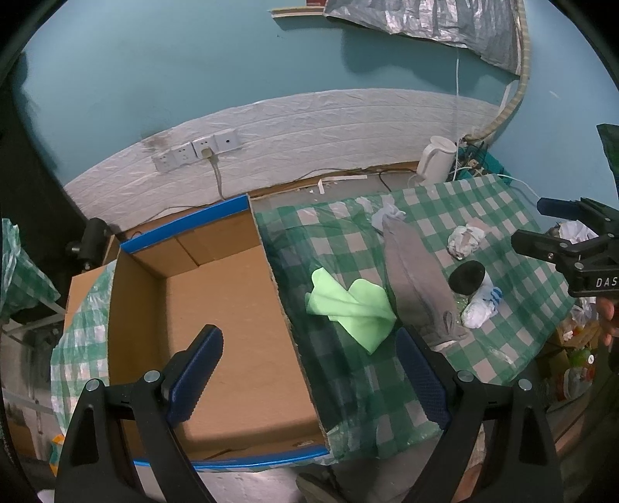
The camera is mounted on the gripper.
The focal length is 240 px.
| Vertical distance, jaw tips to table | 6.8 in |
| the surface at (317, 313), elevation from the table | 0.7 in |
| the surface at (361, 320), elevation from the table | 0.6 in |
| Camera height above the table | 11.8 in |
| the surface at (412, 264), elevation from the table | 1.8 in |
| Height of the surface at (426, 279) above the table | 1.5 in |
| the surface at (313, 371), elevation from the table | 0.0 in |
